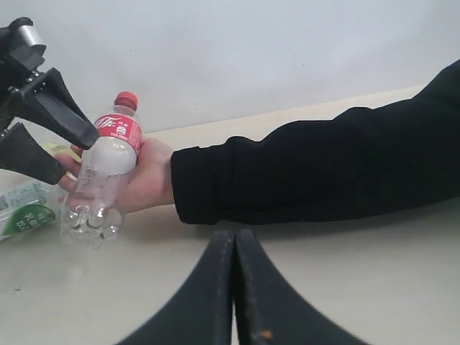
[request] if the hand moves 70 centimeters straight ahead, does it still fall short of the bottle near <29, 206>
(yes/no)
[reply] No
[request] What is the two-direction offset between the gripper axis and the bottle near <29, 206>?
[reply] 24.4 centimeters to the left; 13.6 centimeters down
